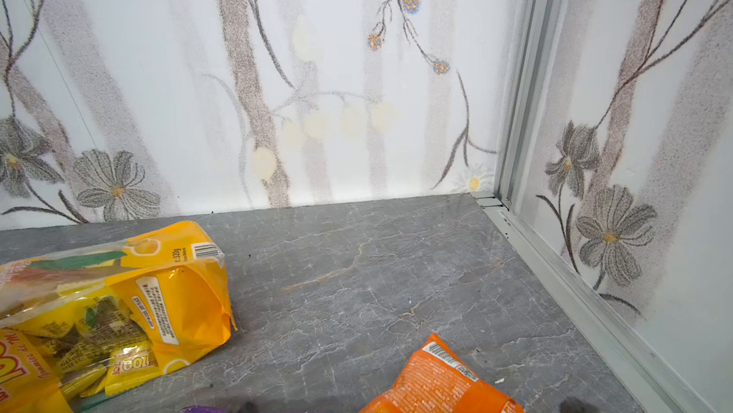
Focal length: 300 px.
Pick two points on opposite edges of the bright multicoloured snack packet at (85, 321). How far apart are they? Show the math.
Real size ≈ 11.0 cm
Opposite edges: (63, 251), (109, 396)
Size in the image = √((109 − 63)² + (396 − 251)²) = 152 px
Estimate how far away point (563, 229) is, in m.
0.424
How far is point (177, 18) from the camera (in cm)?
35.9
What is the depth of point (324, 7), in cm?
38.0
